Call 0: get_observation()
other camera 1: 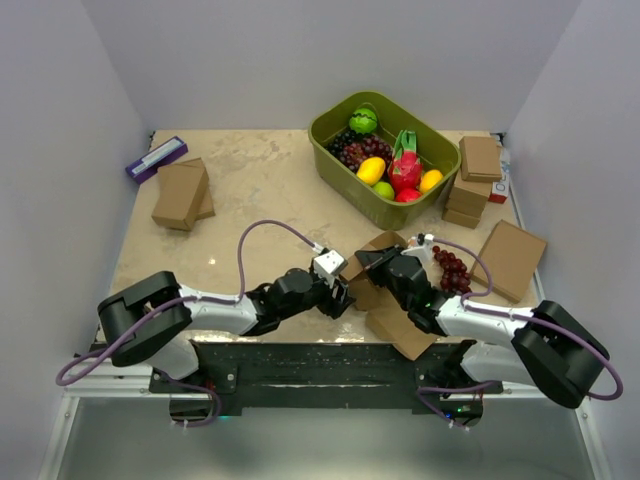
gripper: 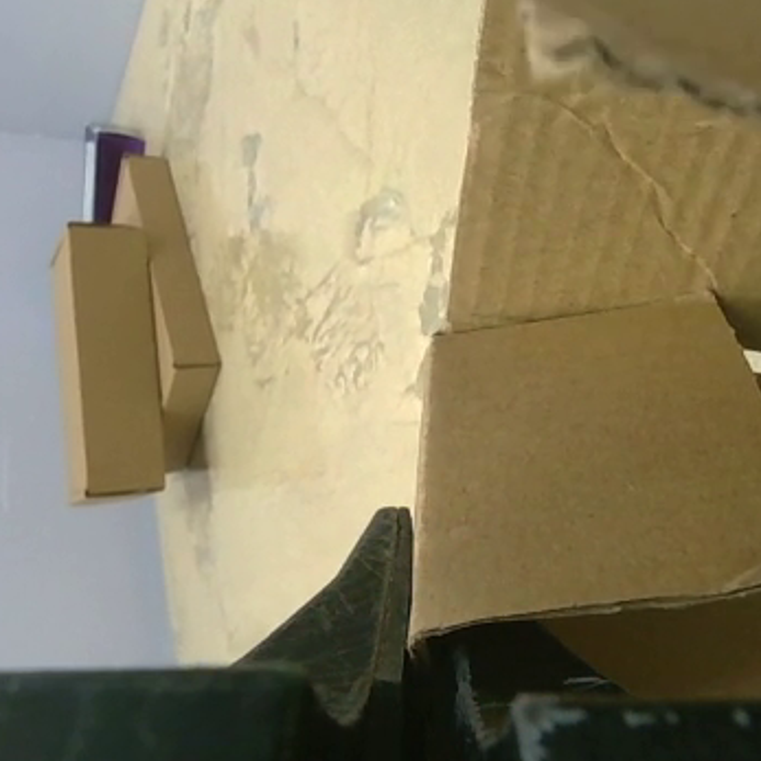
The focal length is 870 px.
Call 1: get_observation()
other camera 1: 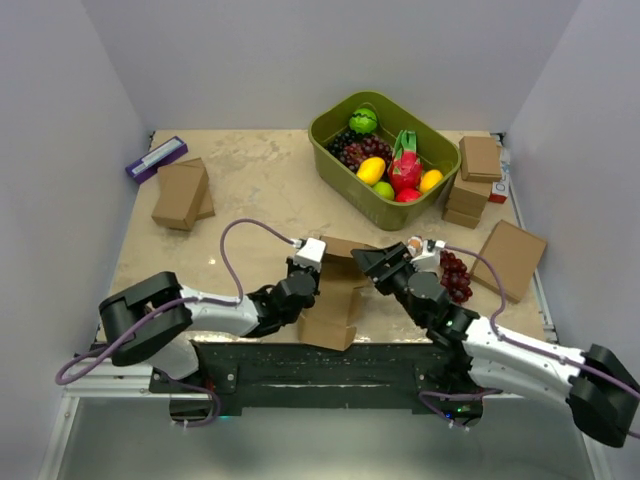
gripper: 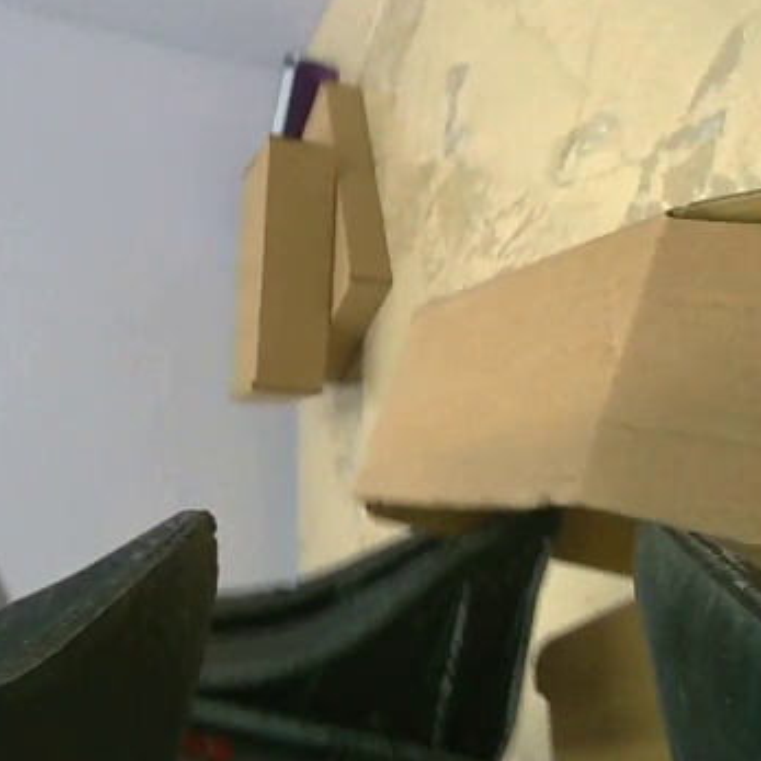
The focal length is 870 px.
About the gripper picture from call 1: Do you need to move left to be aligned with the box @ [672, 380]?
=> no
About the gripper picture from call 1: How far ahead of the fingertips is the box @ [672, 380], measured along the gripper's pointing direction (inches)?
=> 0.8 inches
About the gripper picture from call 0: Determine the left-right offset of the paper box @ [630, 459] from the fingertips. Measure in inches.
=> right: 1.0 inches
